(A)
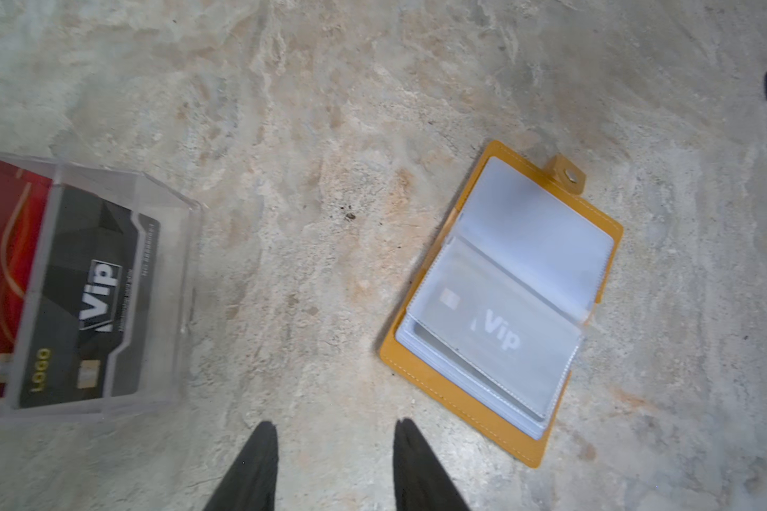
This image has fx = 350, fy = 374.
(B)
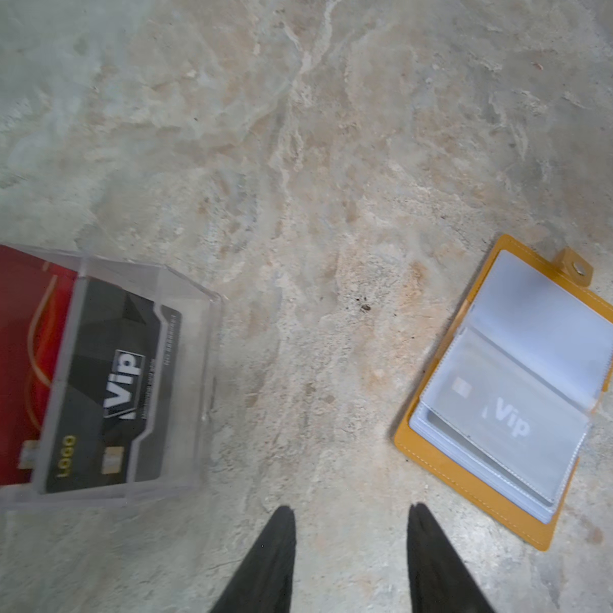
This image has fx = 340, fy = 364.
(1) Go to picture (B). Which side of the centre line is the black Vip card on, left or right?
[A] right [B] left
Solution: B
